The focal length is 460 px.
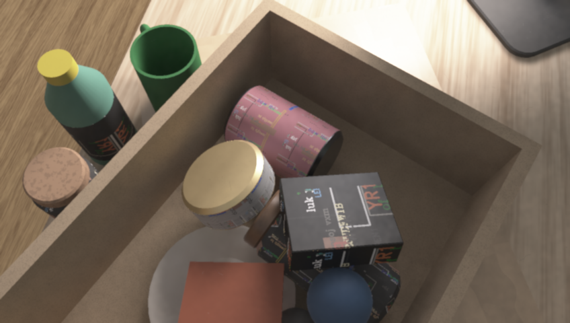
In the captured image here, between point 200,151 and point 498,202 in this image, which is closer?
point 498,202

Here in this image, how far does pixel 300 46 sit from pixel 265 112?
82 mm

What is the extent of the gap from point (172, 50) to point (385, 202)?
0.974 feet

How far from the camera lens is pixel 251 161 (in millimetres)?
417

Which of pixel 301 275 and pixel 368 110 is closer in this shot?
pixel 301 275

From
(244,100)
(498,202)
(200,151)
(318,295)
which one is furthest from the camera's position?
(200,151)

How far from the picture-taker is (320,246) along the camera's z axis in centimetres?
35.3

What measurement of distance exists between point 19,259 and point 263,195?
7.93 inches

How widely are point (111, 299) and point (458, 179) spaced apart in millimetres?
384

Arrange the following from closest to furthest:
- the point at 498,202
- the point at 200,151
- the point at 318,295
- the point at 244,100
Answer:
the point at 318,295 < the point at 498,202 < the point at 244,100 < the point at 200,151

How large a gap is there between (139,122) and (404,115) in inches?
12.09

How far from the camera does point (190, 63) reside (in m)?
0.465

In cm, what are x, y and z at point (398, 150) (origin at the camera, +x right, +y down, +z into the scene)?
(13.1, -1.3, 52.9)

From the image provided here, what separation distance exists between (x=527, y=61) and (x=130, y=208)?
1.686ft

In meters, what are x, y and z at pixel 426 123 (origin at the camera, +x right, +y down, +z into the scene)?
(0.141, -0.038, 0.459)

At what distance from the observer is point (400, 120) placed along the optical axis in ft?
1.582

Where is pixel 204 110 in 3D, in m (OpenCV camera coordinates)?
(-0.082, -0.052, 0.466)

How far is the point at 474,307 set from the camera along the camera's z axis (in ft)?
1.521

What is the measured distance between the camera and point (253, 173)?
40.5cm

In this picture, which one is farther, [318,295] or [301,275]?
[301,275]

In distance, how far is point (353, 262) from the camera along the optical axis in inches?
14.61

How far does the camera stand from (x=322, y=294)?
0.357 meters

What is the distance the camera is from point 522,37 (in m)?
0.595
